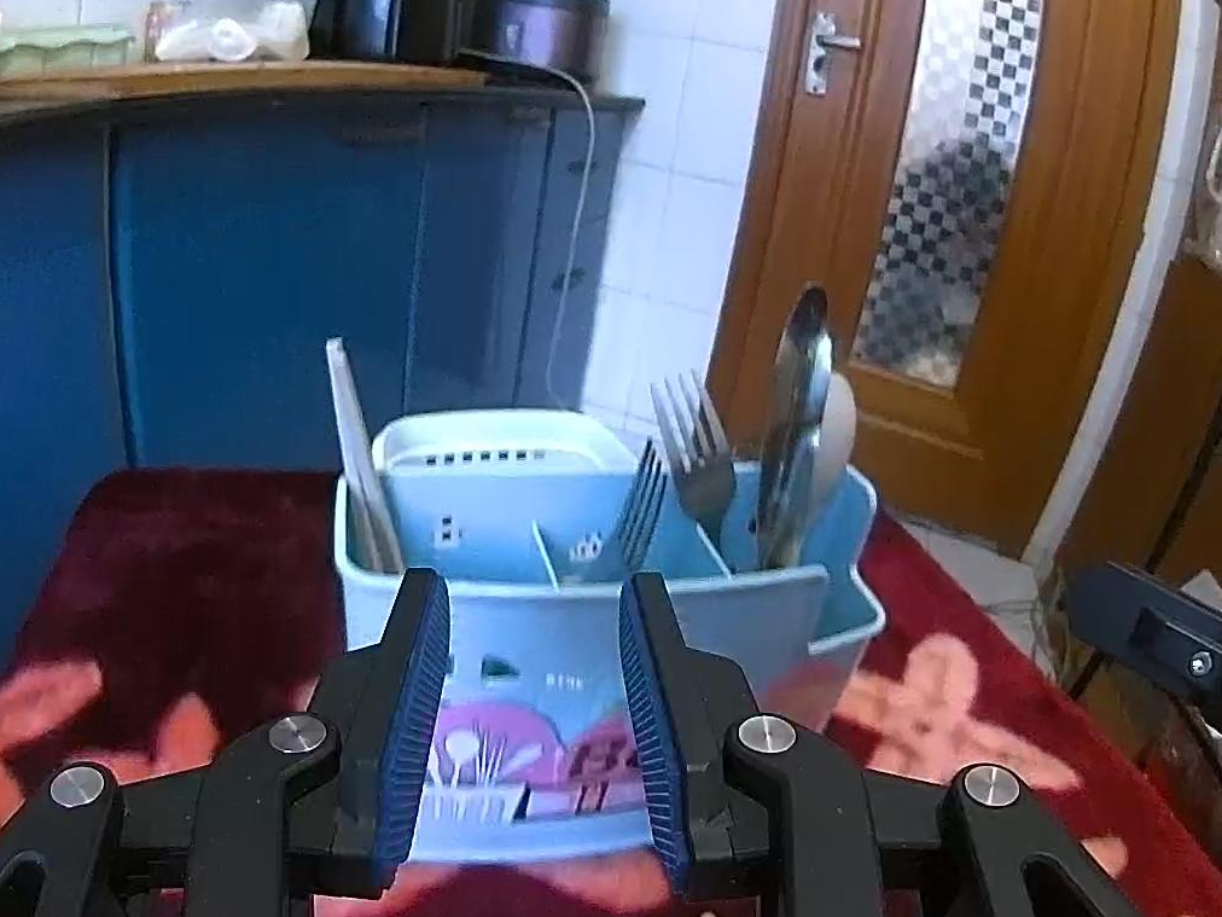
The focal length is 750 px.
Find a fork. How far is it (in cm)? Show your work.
Position in the image: (686, 413)
Edge pixels: (678, 378), (720, 532)
Span in pixels = √((720 - 678)² + (532 - 378)²) = 160 px
Real span ≈ 6.0 cm
Distance from the camera = focal length · real span / span in pixels = 750 · 6.0 / 160 = 28.1 cm
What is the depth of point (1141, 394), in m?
1.097
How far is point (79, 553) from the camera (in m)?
0.365
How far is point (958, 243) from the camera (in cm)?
135.8
